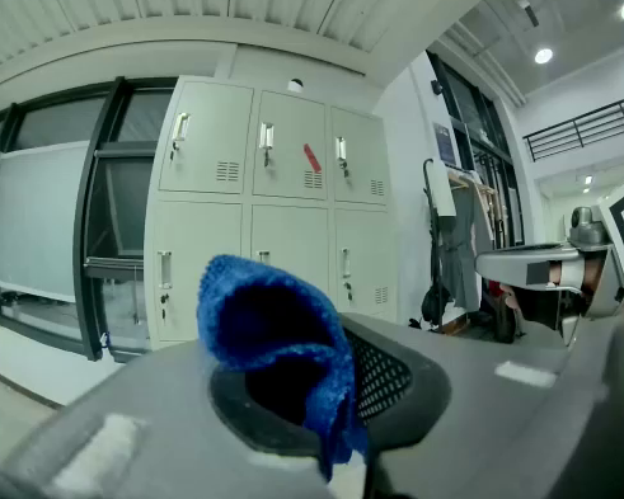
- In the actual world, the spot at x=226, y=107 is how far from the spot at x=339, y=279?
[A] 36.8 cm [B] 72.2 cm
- B
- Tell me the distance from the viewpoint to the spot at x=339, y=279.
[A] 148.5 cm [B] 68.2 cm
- B
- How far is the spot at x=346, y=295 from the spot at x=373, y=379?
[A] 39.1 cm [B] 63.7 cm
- B
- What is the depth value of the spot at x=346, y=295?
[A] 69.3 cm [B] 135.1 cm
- A
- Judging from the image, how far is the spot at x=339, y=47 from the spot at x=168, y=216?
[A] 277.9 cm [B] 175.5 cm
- B
